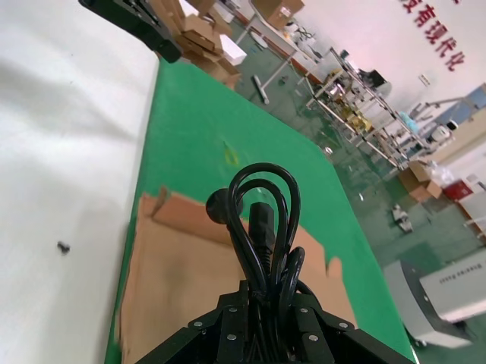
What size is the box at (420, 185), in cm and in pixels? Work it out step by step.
Physical size ~ 59.8 cm
Endpoints: (407, 168), (429, 197)
Apparent size = sqrt((429 - 407)**2 + (197 - 168)**2) = 36 px
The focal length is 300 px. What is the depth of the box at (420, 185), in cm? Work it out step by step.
Depth = focal length * physical size / apparent size = 300 * 59.8 / 36 = 498.3 cm
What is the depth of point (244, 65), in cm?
369.3
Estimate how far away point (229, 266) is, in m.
0.412
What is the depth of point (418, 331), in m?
1.896
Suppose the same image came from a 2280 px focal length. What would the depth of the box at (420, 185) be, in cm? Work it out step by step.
Depth = focal length * physical size / apparent size = 2280 * 59.8 / 36 = 3787.3 cm
